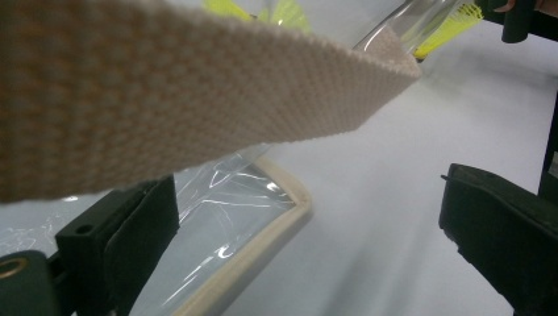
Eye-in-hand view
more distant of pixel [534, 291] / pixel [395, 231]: Pixel [395, 231]
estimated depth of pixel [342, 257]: 6.1 inches
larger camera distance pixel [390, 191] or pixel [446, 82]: Pixel [446, 82]
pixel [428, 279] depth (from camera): 6.0 inches
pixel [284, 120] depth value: 2.3 inches
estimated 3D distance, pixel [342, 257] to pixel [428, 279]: 1.9 inches
